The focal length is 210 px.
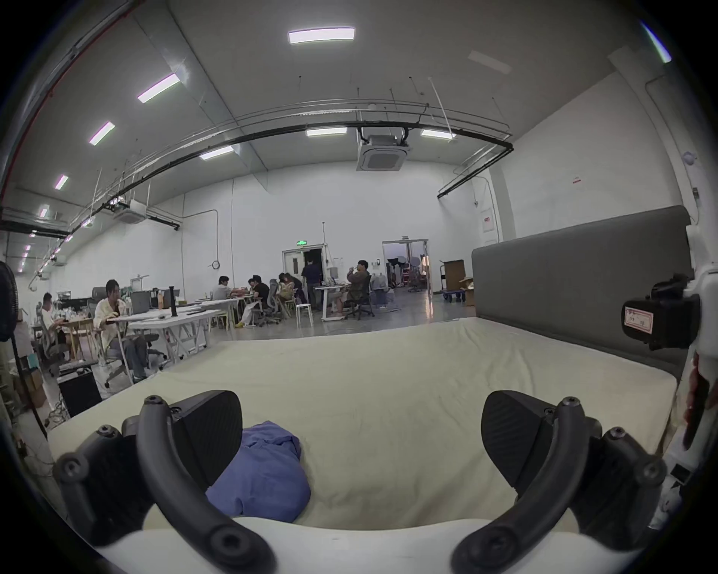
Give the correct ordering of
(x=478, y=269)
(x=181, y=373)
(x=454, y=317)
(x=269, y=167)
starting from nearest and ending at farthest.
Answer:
(x=181, y=373)
(x=478, y=269)
(x=454, y=317)
(x=269, y=167)

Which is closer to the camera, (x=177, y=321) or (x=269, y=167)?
(x=177, y=321)

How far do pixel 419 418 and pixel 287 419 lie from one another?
0.352m

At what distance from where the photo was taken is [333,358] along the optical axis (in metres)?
0.966

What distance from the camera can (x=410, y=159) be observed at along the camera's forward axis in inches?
280.79

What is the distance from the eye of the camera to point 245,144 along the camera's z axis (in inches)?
186.86

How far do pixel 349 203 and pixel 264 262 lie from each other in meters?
3.635

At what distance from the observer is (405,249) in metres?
7.484

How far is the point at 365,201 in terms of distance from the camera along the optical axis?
7.200 meters

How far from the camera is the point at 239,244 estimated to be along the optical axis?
682.8cm

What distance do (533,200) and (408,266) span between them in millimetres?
5133

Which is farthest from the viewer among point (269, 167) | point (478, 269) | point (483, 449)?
point (269, 167)

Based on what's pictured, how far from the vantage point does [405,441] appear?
383mm

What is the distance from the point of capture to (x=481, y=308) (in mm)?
1364

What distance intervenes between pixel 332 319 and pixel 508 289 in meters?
3.875

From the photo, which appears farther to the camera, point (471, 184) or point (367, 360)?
point (471, 184)

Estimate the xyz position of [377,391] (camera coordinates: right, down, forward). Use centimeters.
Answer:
(5.7, 33.4, 63.1)

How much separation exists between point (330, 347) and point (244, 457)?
865mm

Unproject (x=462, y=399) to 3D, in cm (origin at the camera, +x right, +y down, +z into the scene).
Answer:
(29.2, 31.6, 50.3)

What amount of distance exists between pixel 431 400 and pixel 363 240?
6.983 metres

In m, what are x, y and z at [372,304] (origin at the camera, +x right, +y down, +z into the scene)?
(0.396, 0.510, 6.309)

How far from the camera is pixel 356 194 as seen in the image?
23.518ft

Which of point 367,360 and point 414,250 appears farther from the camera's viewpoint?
point 414,250
